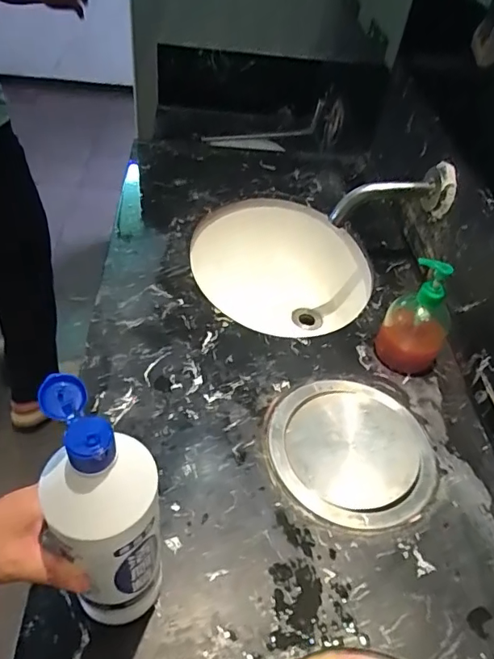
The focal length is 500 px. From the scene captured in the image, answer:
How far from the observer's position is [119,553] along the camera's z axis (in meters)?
0.330

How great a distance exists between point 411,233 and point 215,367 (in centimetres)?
46.9

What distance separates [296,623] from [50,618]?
8.91 inches

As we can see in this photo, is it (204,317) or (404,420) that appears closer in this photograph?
(404,420)

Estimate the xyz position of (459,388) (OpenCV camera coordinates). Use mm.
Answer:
(296, 83, 696)

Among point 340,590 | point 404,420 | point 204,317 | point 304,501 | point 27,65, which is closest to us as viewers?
point 340,590

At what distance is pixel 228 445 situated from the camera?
1.964 ft

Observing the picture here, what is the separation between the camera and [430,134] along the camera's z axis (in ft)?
2.915

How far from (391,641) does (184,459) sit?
27.6 centimetres

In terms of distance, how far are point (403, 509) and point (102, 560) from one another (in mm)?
358

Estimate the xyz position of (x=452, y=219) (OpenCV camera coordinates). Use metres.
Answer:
(0.314, -0.168, 0.764)

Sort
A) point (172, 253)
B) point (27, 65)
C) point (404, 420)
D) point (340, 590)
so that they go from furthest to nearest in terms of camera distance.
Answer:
point (27, 65)
point (172, 253)
point (404, 420)
point (340, 590)

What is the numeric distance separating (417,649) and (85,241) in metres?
2.195

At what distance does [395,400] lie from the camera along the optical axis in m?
0.666

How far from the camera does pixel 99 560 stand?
1.092 ft

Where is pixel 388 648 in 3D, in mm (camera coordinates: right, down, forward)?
(133, 299, 469)

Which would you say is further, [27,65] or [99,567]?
[27,65]

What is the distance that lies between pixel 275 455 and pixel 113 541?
302mm

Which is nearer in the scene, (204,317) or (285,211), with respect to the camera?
(204,317)

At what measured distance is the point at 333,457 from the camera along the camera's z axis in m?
0.604

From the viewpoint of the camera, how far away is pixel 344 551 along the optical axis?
52.6 cm

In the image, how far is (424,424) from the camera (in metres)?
0.649

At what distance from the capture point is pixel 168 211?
0.964 meters
